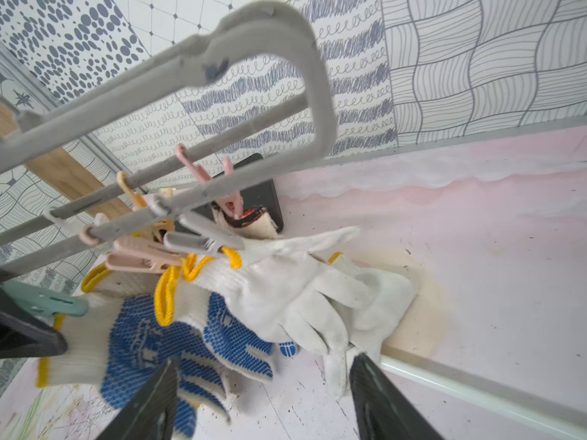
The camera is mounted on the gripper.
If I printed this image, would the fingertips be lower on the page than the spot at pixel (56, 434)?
no
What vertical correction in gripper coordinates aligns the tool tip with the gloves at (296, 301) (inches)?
down 3.1 inches
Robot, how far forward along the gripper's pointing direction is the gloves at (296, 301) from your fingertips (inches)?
4.8 inches
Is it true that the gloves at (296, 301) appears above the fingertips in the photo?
yes
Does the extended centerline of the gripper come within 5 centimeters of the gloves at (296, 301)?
no
